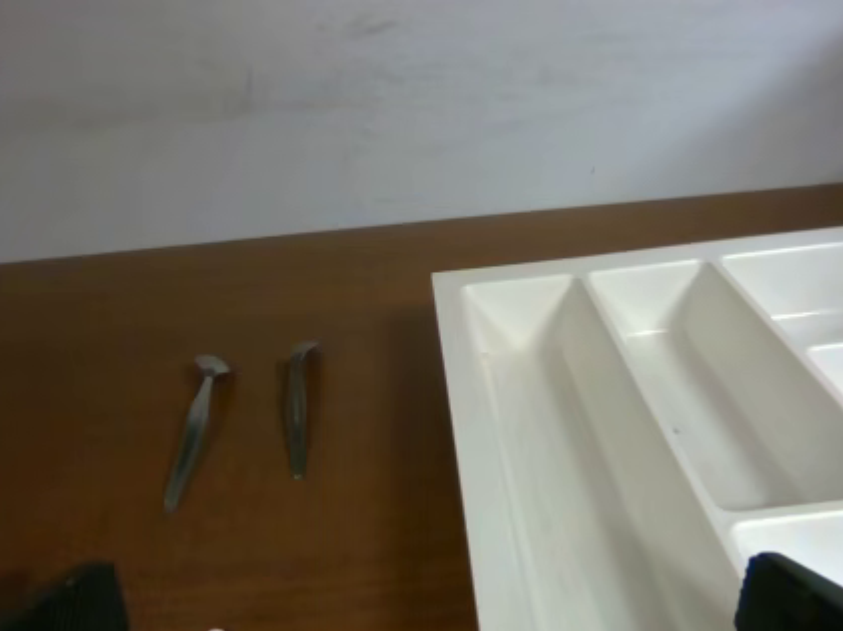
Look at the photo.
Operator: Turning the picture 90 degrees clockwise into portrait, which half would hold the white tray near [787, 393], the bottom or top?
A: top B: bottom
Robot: B
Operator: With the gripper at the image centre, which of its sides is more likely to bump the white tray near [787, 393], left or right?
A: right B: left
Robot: A
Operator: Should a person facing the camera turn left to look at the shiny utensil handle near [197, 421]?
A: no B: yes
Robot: A
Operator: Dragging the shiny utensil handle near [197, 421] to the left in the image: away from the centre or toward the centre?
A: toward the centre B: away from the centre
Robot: B
